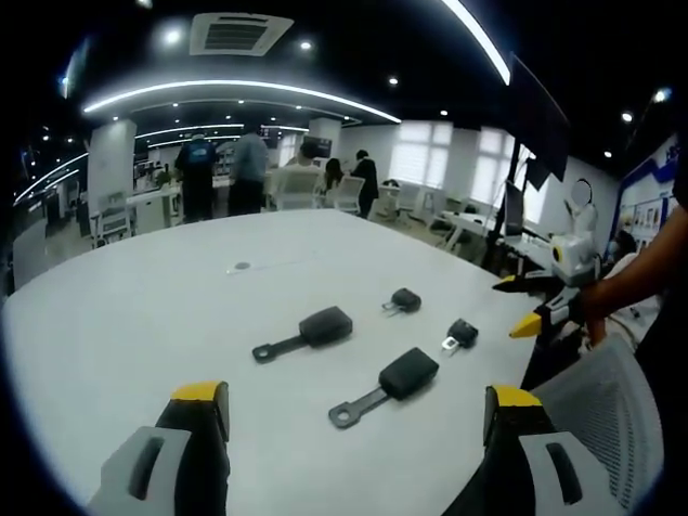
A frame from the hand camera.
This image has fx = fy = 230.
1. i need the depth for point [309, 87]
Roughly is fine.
approximately 363 cm
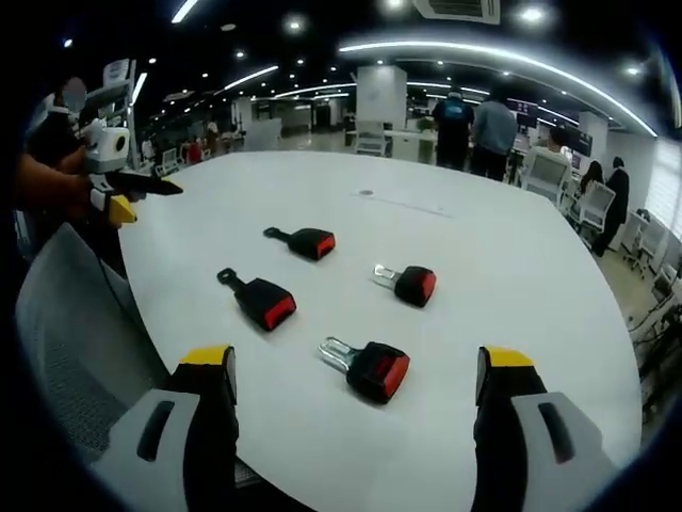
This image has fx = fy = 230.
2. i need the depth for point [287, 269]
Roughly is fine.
approximately 34 cm
